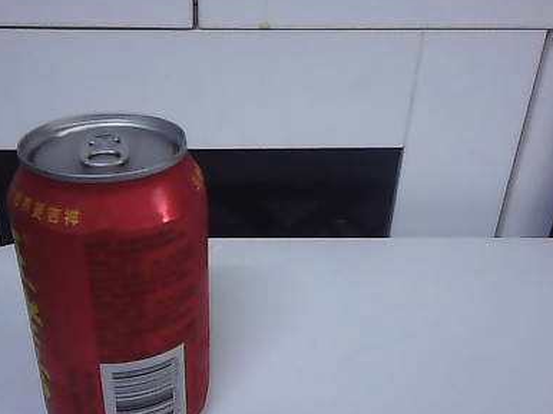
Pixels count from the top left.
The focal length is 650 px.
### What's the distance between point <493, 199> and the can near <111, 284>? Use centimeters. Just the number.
31.5

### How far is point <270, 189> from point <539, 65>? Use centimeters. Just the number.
17.4

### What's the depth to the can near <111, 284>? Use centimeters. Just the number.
19.9

